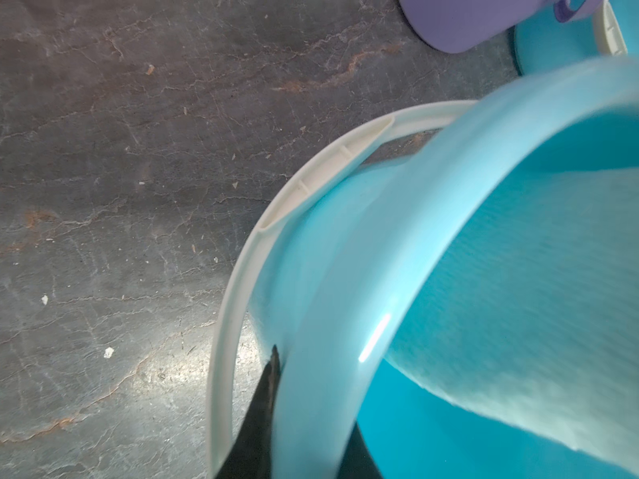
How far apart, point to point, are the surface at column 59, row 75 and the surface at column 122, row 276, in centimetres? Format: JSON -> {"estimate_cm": 15.4}
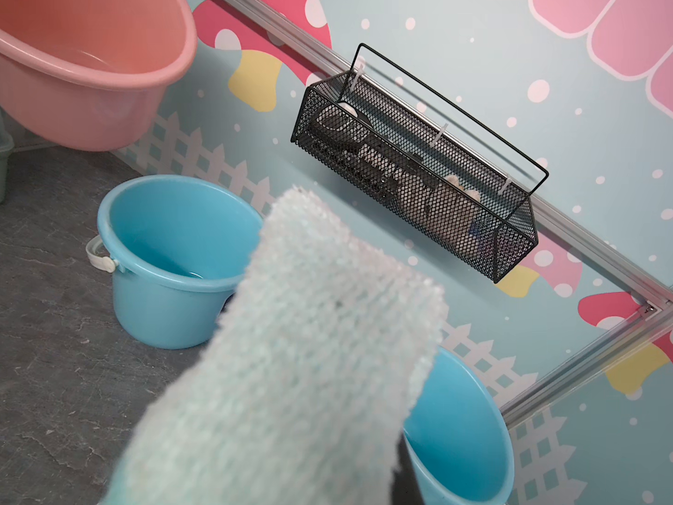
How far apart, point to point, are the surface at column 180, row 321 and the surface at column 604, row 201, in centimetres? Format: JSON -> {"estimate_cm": 70.4}
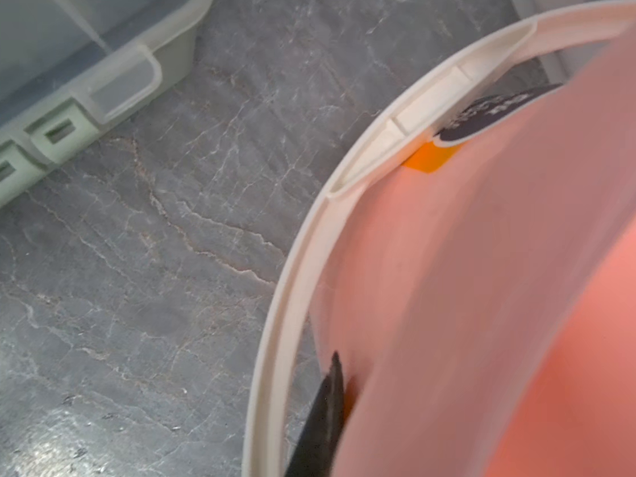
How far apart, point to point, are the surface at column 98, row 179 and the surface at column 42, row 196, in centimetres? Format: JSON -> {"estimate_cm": 2.8}
